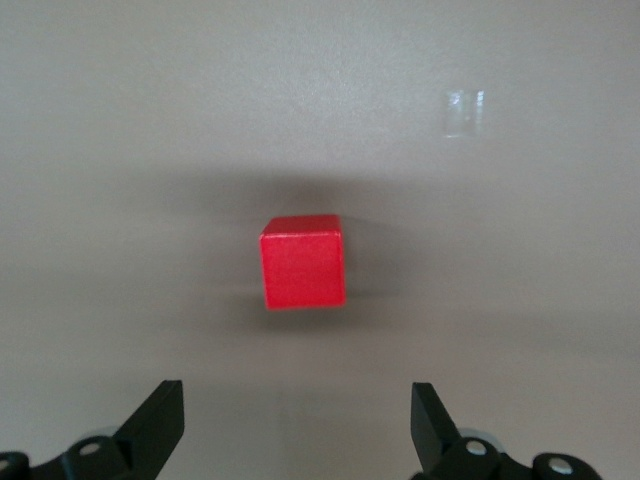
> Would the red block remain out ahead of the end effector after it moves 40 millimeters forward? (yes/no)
Yes.
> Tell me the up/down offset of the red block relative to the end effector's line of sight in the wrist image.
53 millimeters up.
